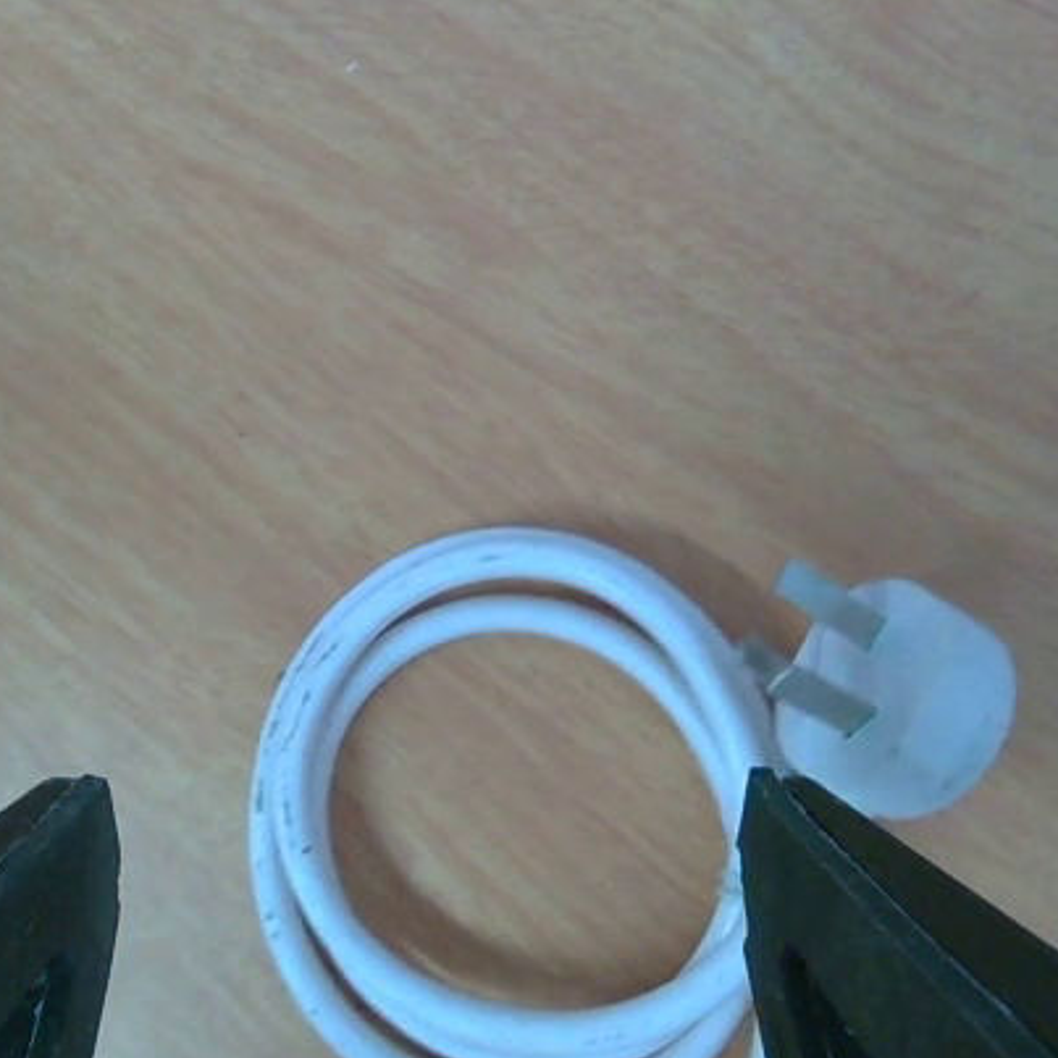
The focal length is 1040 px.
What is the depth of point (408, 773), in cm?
19.9
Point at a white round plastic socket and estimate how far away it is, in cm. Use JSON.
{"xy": [938, 678], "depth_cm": 15.9}
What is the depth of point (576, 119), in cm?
21.9
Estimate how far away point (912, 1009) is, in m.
0.063
